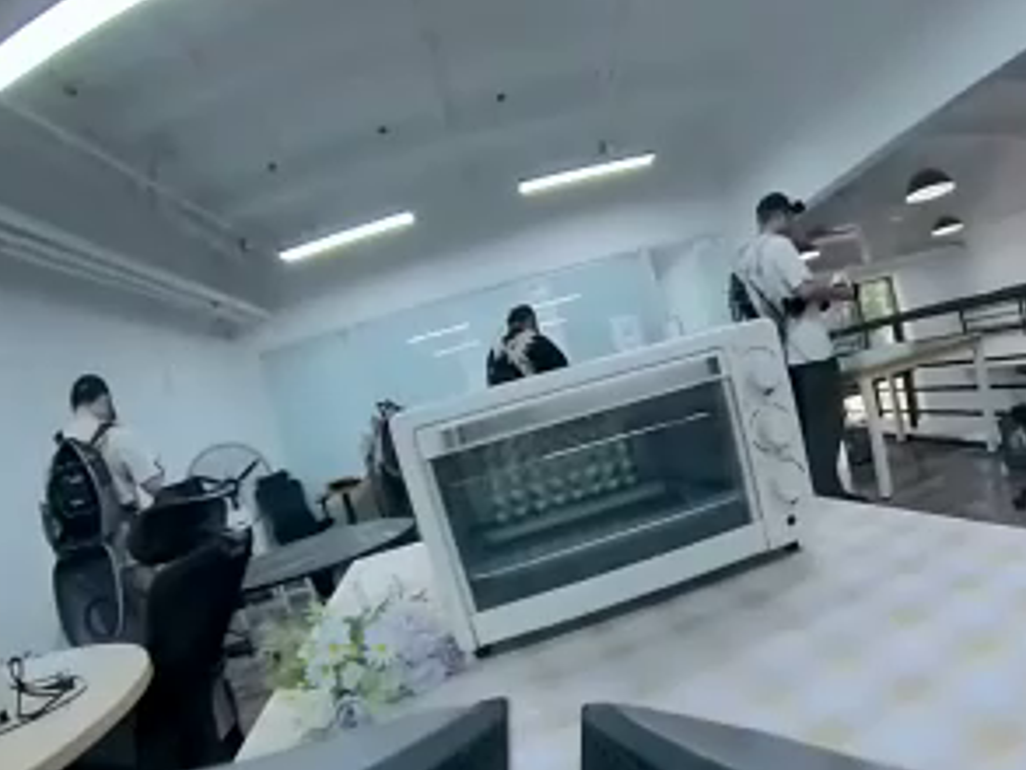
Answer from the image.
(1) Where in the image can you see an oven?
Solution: (x=597, y=481)
